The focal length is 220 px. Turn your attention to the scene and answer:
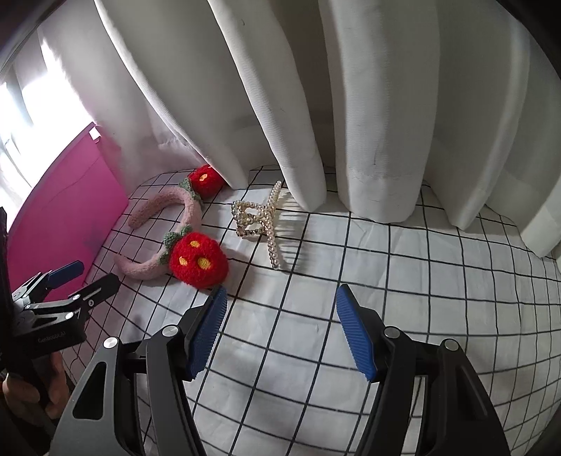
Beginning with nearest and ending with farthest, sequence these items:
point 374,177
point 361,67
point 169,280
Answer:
point 361,67
point 374,177
point 169,280

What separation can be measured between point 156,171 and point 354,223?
1.311ft

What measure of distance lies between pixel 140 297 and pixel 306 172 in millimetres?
251

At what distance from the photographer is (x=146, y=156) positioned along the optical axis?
35.6cm

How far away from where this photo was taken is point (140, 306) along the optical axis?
21.9 centimetres

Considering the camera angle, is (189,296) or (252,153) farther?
(252,153)

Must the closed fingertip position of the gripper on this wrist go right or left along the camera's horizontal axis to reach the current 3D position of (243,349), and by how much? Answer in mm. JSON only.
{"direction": "left", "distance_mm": 37}

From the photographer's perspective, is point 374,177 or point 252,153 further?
point 252,153

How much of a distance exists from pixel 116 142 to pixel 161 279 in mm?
290

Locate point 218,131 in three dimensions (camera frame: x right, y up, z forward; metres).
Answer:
(-0.080, 0.136, 0.240)

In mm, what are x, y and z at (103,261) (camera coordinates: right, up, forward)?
(-316, -38, 283)

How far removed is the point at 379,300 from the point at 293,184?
0.474 ft

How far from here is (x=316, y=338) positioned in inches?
6.79

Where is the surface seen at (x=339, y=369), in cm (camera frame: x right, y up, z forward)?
(4.8, -10.8, 15.3)

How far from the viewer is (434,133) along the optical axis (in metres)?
0.18

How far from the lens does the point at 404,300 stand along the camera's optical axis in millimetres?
173

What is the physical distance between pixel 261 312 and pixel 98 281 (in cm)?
15.2

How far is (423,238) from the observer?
20.3cm

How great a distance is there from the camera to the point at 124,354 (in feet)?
0.20

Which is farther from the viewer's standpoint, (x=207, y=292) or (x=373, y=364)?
(x=207, y=292)

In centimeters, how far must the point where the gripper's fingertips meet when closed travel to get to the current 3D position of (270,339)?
7.4

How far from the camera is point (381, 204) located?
19.8 cm

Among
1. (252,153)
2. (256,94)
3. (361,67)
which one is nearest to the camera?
(361,67)

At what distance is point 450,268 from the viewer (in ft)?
0.58

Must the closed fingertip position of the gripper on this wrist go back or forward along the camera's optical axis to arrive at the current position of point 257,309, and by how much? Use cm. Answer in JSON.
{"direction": "forward", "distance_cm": 6.9}

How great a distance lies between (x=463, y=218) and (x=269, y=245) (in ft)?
0.73

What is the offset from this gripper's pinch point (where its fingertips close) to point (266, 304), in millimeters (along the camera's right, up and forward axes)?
(-16, -25, 70)
